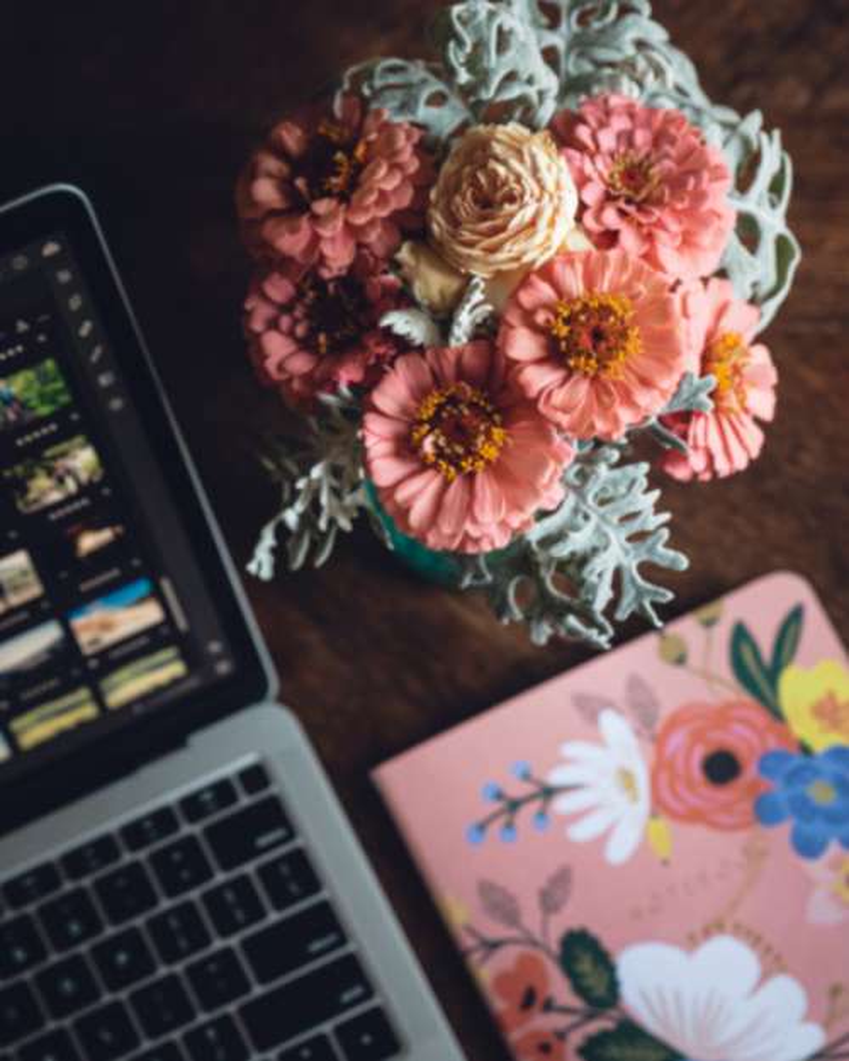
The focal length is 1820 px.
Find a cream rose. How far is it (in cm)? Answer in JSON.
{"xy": [454, 282], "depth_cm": 54.8}
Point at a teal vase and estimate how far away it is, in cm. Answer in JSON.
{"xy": [416, 550], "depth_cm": 67.0}
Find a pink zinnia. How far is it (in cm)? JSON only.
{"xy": [461, 450], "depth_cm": 53.6}
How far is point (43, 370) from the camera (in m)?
0.62
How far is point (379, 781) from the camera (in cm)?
70.5
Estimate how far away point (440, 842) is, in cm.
70.4
